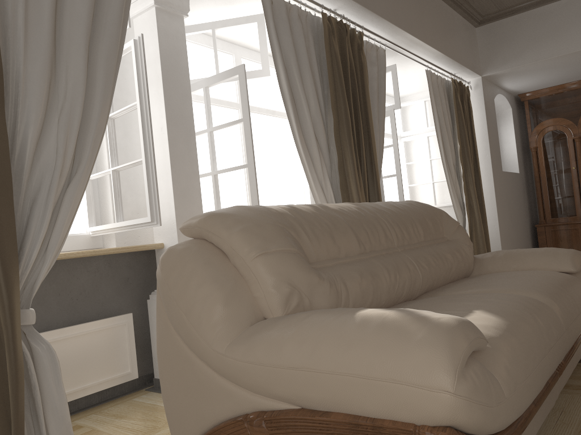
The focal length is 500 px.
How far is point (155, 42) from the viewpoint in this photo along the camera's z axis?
2.74m

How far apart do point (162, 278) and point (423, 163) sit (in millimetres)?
4973

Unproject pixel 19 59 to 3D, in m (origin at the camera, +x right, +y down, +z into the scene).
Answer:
(-0.95, -0.56, 1.77)

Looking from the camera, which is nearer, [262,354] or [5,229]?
[262,354]

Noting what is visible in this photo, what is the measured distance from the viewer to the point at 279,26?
3029mm

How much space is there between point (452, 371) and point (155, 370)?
6.97 ft

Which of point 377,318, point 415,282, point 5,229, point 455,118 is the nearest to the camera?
point 377,318

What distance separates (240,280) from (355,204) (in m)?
0.91

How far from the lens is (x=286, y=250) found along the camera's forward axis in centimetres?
157

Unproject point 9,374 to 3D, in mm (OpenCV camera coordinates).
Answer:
(-873, 487, 1562)

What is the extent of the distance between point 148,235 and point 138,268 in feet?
0.68

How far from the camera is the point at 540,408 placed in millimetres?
1623

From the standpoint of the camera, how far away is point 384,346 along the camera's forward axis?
1.12 meters

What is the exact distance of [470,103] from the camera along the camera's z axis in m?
5.49

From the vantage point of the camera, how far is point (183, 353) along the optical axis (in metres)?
1.53

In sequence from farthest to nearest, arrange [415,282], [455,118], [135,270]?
[455,118] → [135,270] → [415,282]

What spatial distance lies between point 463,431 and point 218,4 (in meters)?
2.97

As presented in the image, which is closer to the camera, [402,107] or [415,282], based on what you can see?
[415,282]

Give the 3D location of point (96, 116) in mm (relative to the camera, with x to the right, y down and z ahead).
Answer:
(-764, -396, 1979)

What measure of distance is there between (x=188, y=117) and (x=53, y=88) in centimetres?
101

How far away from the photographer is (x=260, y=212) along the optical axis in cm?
172

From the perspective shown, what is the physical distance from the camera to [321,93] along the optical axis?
10.7 feet
